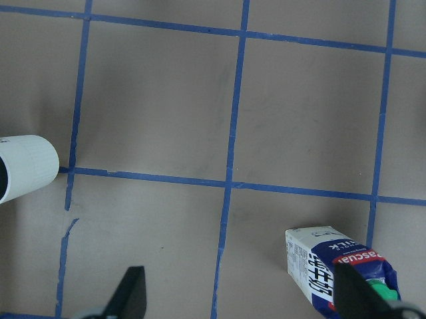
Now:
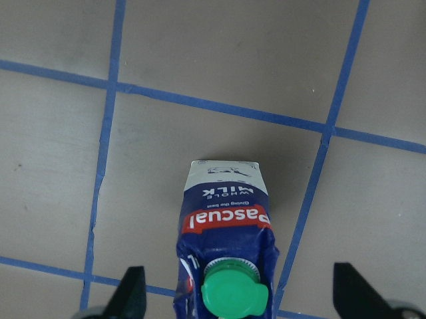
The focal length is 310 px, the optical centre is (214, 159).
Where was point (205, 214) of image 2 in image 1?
[346, 257]
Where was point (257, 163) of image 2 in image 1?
[330, 226]
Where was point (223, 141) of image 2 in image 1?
[305, 214]
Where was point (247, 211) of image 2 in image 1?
[369, 253]
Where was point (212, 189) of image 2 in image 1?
[334, 245]
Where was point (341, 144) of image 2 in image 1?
[384, 207]
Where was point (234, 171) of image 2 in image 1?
[330, 233]
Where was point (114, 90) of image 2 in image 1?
[230, 187]
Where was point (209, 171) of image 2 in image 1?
[315, 235]
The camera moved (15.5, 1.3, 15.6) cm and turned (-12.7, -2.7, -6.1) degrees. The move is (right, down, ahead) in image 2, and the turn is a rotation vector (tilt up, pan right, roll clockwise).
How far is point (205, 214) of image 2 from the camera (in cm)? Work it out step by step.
Match in image 1: (346, 257)
Lens distortion: small
Corrected for the turn = (346, 257) rotated by (12.7, 2.7, 6.1) degrees = (349, 200)
Shift in x = 349 - 205 = 144 px
Pixels from centre = 349 - 214 = 135 px
Depth = (focal length * move right - pixels from centre * move ahead) / shift = (310 * 15.5 - 135 * 15.6) / 144 = (4805 - 2106) / 144 = 2699 / 144 = 18.7 cm
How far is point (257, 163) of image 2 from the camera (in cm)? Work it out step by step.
Match in image 1: (330, 226)
Lens distortion: small
Corrected for the turn = (330, 226) rotated by (12.7, 2.7, 6.1) degrees = (339, 169)
Shift in x = 339 - 257 = 82 px
Pixels from centre = 339 - 214 = 125 px
Depth = (focal length * move right - pixels from centre * move ahead) / shift = (310 * 15.5 - 125 * 15.6) / 82 = (4805 - 1950) / 82 = 2855 / 82 = 34.8 cm
